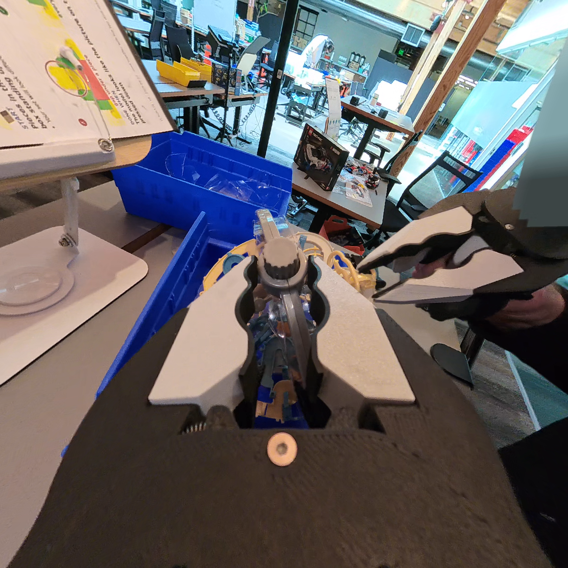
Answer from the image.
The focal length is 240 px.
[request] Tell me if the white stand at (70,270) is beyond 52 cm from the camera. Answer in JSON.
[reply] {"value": false}
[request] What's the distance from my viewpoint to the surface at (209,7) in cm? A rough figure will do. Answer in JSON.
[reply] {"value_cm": 446}
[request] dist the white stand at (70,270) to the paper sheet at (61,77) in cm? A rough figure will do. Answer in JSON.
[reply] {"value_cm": 22}
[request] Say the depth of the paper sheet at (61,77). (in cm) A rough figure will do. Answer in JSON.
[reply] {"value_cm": 22}
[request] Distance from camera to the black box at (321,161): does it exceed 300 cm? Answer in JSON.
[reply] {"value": false}
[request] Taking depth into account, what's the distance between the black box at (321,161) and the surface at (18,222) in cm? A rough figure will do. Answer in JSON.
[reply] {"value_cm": 157}
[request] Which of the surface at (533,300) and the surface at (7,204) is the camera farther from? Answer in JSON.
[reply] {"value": "surface at (7,204)"}
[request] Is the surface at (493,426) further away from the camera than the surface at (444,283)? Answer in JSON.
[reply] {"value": true}
